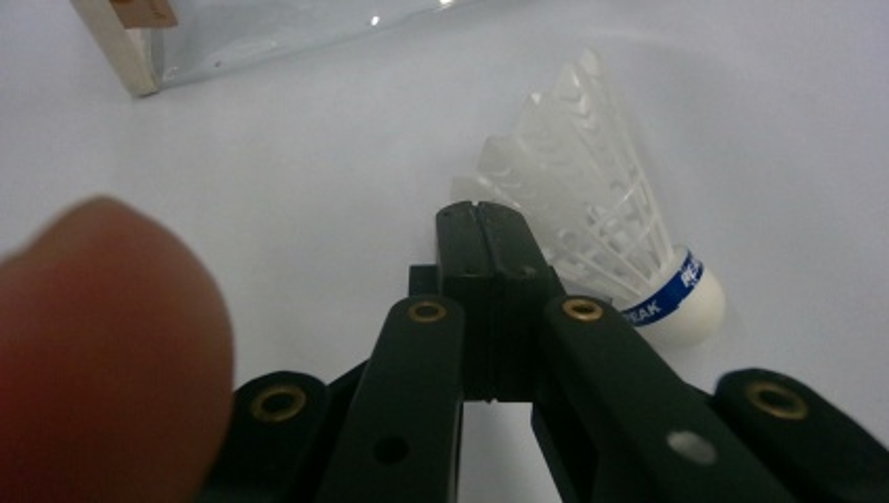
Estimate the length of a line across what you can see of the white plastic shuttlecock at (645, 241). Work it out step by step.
True size: about 8.5 cm
Opposite edges: (520, 122), (722, 314)
Size in pixels = sqrt((722 - 520)^2 + (314 - 122)^2) = 279 px
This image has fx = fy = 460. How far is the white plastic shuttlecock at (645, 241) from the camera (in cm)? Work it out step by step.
Distance = focal length * true size / size in pixels = 460 * 8.5 / 279 = 14.0 cm
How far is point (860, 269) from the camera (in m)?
0.142
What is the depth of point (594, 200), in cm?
12.6
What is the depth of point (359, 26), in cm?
19.0
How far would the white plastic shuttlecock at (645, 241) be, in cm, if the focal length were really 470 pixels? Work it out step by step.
Distance = focal length * true size / size in pixels = 470 * 8.5 / 279 = 14.3 cm
